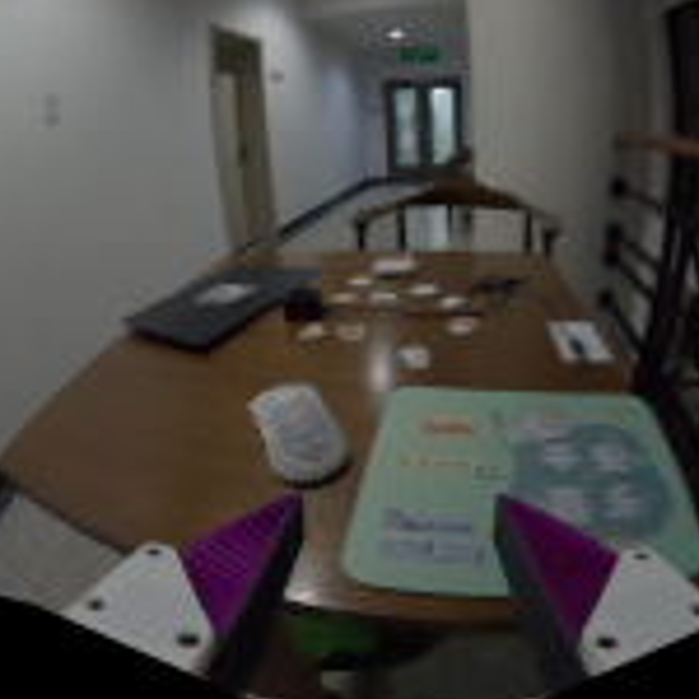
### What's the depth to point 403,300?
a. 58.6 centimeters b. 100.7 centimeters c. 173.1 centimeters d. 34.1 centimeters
a. 58.6 centimeters

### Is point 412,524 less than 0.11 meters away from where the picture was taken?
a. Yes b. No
b. No

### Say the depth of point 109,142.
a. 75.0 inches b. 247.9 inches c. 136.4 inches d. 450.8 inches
a. 75.0 inches

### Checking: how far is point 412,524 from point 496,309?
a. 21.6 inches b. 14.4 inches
b. 14.4 inches

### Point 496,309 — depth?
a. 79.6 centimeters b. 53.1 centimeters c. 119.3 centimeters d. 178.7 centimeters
b. 53.1 centimeters

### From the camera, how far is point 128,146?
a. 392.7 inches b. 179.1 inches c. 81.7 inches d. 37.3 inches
c. 81.7 inches

